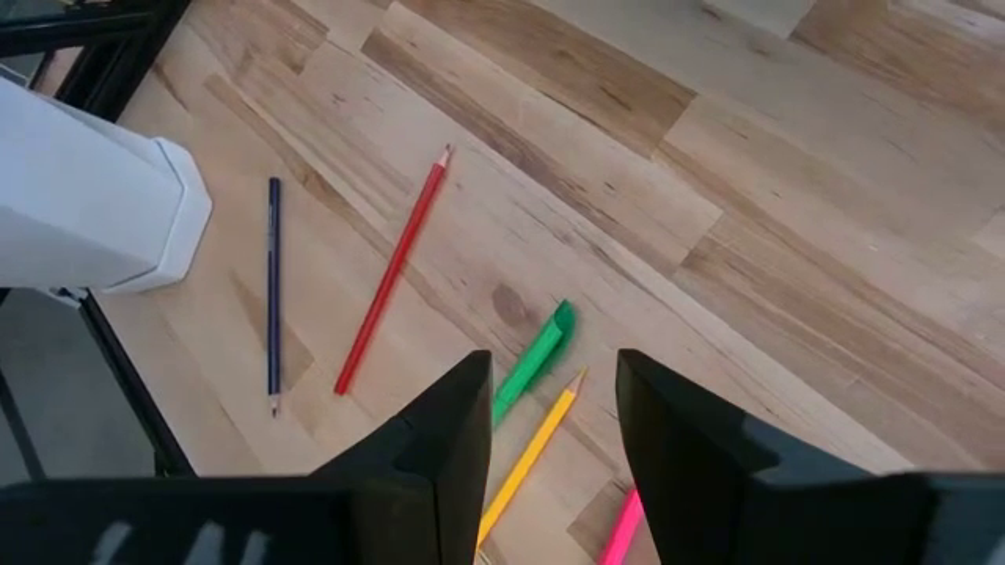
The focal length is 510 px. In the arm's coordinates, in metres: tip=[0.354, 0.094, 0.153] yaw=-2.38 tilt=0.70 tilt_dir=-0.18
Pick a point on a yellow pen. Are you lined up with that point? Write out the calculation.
Yellow pen: at (559, 408)
Going straight down, the gripper lands at: (677, 377)
Offset right in the picture ≈ -0.059 m
Offset up in the picture ≈ -0.016 m
Picture right, in the arm's axes = (cos(yaw), sin(yaw)) = (cos(-2.38), sin(-2.38)) = (-0.724, -0.690)
Picture up, in the arm's axes = (-sin(yaw), cos(yaw)) = (0.690, -0.724)
Move = offset right × picture right + offset up × picture up = -0.059 × (-0.724, -0.690) + (-0.016) × (0.690, -0.724) = (0.032, 0.052) m
Goal = tip + move = (0.354, 0.094) + (0.032, 0.052) = (0.386, 0.146) m
Distance to move = √(0.032² + 0.052²) = 0.061 m
Lined up (within 0.02 m)? 0.061 ≥ 0.02, so no
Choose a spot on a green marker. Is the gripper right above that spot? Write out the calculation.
Green marker: at (553, 338)
Going straight down, the gripper lands at: (677, 377)
Offset right in the picture ≈ -0.060 m
Offset up in the picture ≈ 0.021 m
Picture right, in the arm's axes = (cos(yaw), sin(yaw)) = (cos(-2.38), sin(-2.38)) = (-0.724, -0.690)
Picture up, in the arm's axes = (-sin(yaw), cos(yaw)) = (0.690, -0.724)
Move = offset right × picture right + offset up × picture up = -0.060 × (-0.724, -0.690) + 0.021 × (0.690, -0.724) = (0.058, 0.026) m
Goal = tip + move = (0.354, 0.094) + (0.058, 0.026) = (0.412, 0.120) m
Distance to move = √(0.058² + 0.026²) = 0.064 m
Lined up (within 0.02 m)? 0.064 ≥ 0.02, so no
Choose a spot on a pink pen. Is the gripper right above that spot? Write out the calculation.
Pink pen: at (630, 518)
Going straight down, the gripper lands at: (677, 377)
Offset right in the picture ≈ -0.025 m
Offset up in the picture ≈ -0.066 m
Picture right, in the arm's axes = (cos(yaw), sin(yaw)) = (cos(-2.38), sin(-2.38)) = (-0.724, -0.690)
Picture up, in the arm's axes = (-sin(yaw), cos(yaw)) = (0.690, -0.724)
Move = offset right × picture right + offset up × picture up = -0.025 × (-0.724, -0.690) + (-0.066) × (0.690, -0.724) = (-0.027, 0.065) m
Goal = tip + move = (0.354, 0.094) + (-0.027, 0.065) = (0.327, 0.159) m
Distance to move = √((-0.027)² + 0.065²) = 0.070 m
Lined up (within 0.02 m)? 0.070 ≥ 0.02, so no
